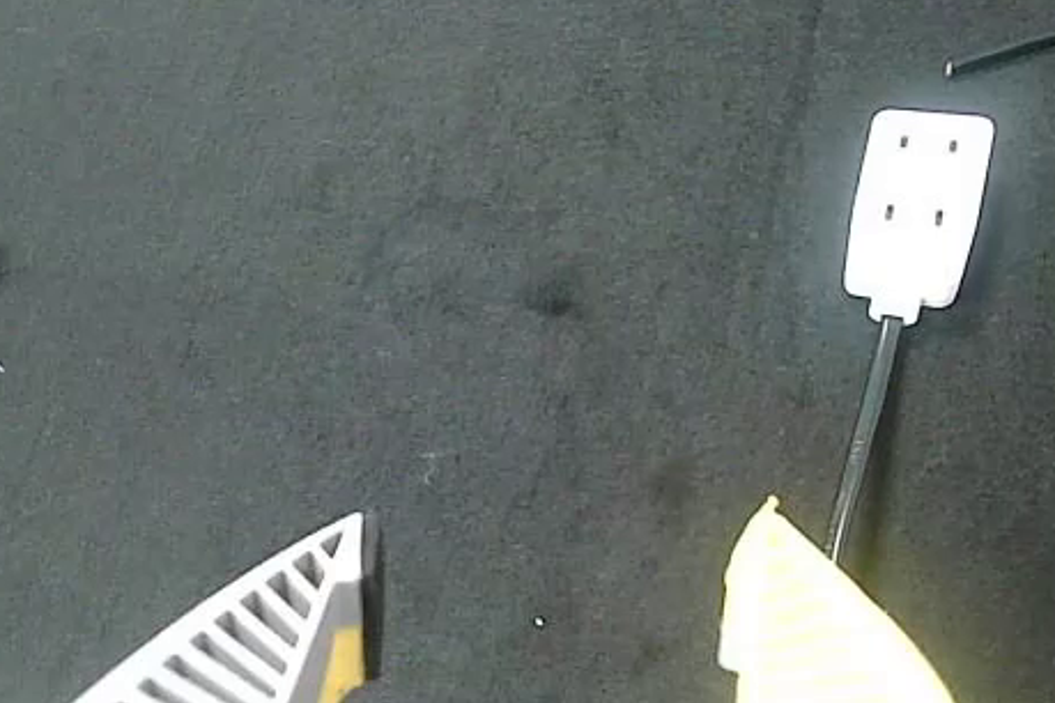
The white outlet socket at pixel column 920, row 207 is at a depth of 26.9 cm.
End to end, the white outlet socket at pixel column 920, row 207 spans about 5.6 cm.
